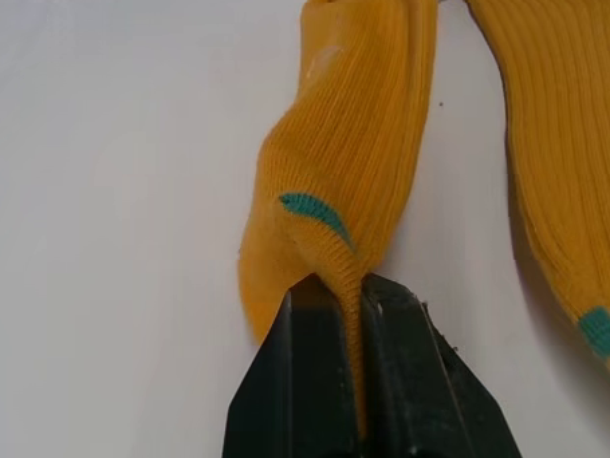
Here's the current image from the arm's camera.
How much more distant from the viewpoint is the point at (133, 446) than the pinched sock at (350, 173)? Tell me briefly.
About 2.0cm further away.
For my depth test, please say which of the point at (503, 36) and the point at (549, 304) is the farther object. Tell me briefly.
That would be the point at (503, 36).
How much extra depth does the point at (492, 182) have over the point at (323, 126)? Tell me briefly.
3.4cm farther.
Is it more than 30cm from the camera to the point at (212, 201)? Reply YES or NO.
NO
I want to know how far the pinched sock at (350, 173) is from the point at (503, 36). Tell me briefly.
Around 10.3cm.
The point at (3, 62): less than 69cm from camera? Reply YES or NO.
YES
